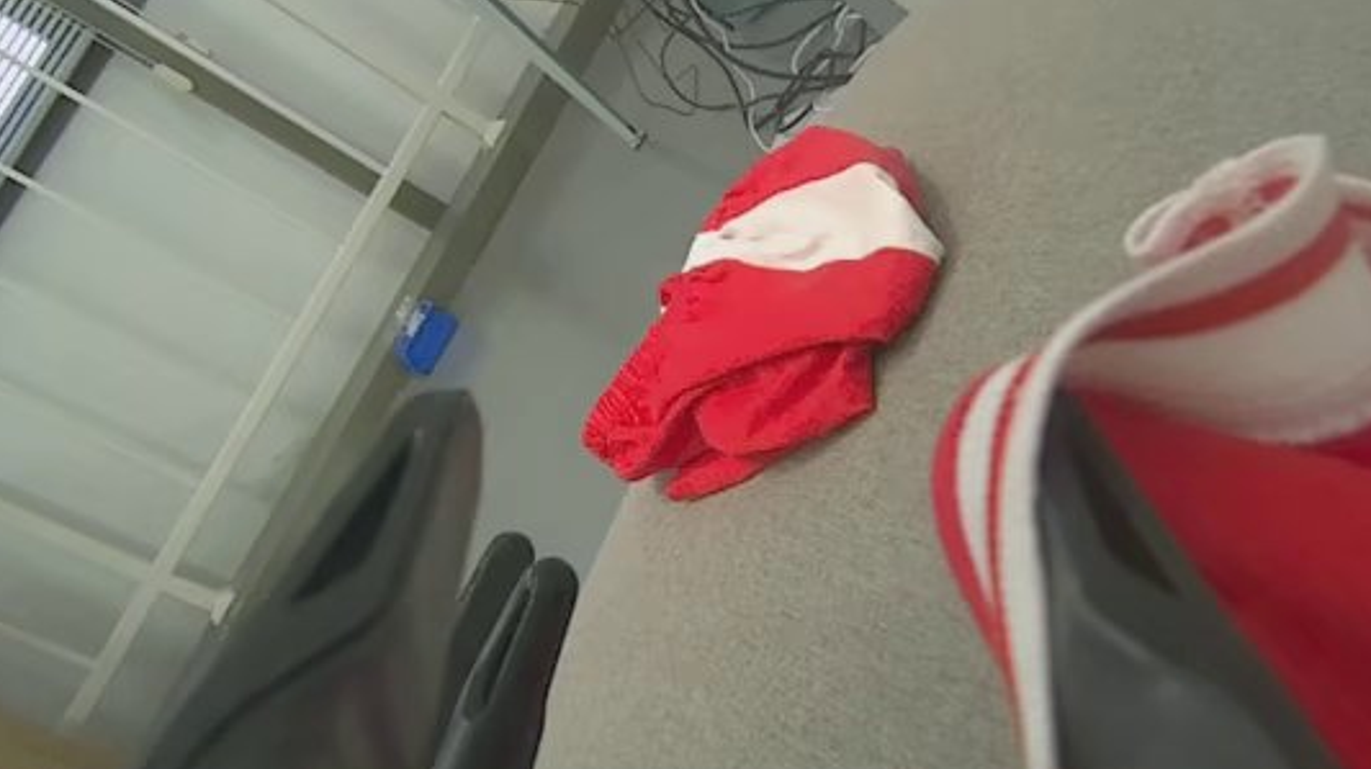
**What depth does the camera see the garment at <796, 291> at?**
48 cm, roughly.

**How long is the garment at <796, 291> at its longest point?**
I'd put the garment at <796, 291> at 17 cm.

